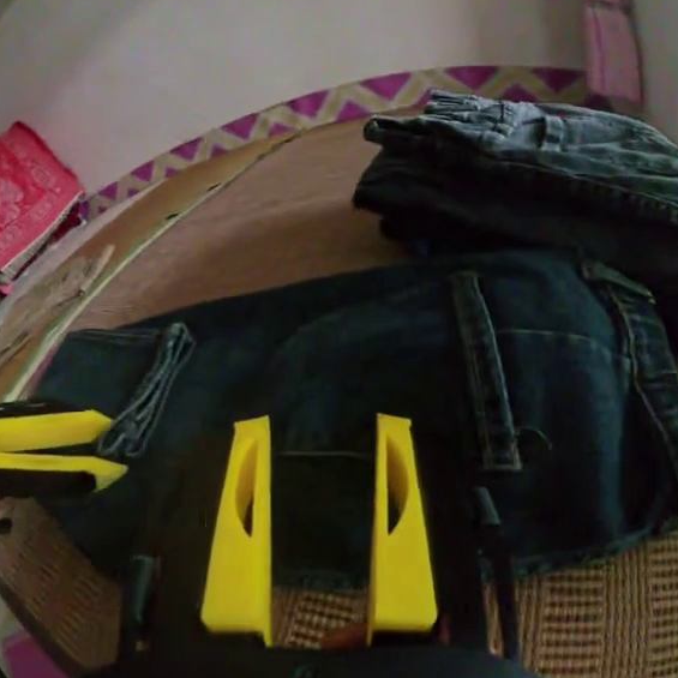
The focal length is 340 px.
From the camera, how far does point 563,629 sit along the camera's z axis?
6.03 inches

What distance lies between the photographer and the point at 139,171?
2.39m

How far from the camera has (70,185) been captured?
2.43 m

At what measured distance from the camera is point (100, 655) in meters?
0.20

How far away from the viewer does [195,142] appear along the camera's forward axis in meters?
2.18

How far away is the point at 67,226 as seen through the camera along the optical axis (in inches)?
100.88

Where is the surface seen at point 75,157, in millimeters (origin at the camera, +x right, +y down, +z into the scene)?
(-2249, -1768, 2303)

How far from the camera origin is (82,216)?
8.893 ft

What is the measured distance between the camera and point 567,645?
0.14 m

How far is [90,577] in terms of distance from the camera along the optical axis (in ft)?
0.90
